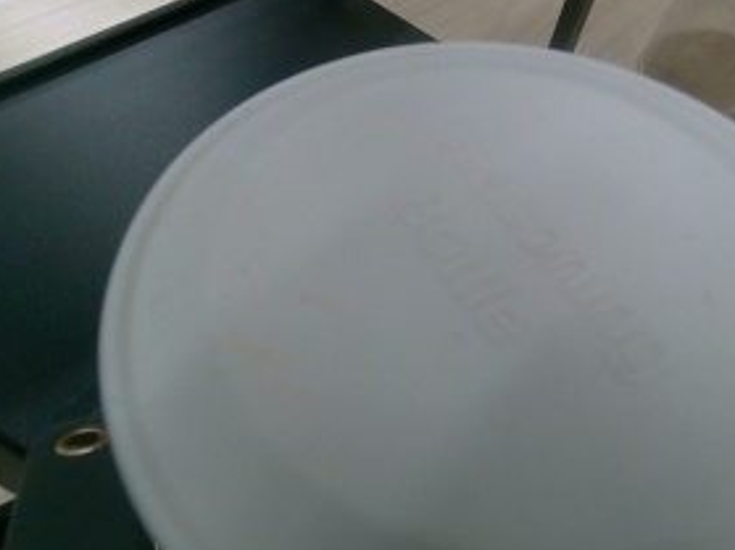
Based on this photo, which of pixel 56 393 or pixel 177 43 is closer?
pixel 56 393

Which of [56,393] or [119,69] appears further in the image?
[119,69]

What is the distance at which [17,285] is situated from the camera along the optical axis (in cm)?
24.1

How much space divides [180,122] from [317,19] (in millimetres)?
122

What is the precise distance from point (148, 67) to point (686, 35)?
29.8 centimetres

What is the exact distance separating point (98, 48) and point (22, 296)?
0.174 meters

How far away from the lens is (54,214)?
0.265 meters

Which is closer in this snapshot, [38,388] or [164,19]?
[38,388]

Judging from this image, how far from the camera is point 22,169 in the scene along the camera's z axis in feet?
0.923

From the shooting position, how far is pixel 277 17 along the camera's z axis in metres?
0.364

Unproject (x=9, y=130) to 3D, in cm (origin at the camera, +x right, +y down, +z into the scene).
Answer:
(-18.4, -7.5, 29.7)

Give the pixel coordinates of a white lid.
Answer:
(515,340)

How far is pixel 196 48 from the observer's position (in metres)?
0.343

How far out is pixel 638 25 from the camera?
0.396 m

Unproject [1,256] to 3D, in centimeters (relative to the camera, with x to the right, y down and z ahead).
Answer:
(-15.9, -0.8, 25.0)

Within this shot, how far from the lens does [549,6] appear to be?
39.9 cm

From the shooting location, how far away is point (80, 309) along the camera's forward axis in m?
0.236

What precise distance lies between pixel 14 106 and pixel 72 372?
0.565 feet
